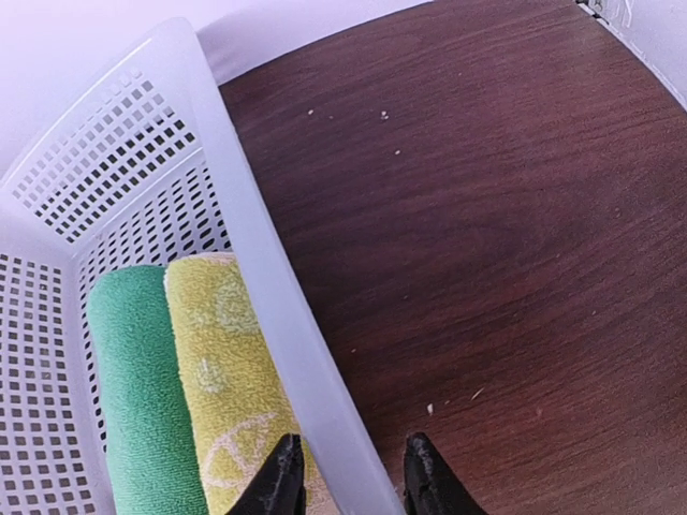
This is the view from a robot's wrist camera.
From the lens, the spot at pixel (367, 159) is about 23 cm away.
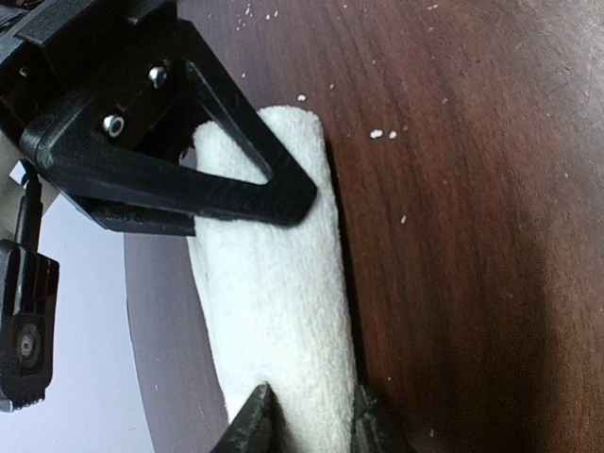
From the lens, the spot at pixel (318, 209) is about 10 cm away.
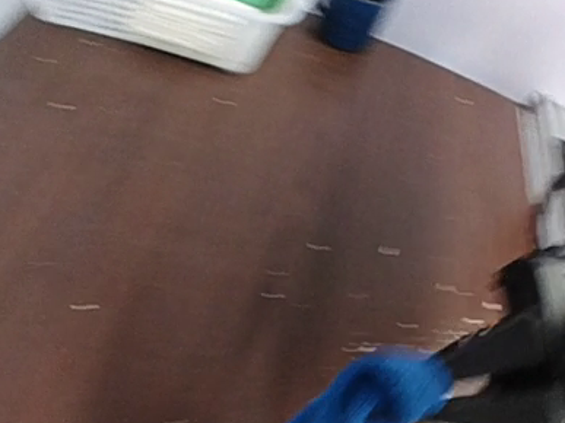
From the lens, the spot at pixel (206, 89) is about 53 cm away.
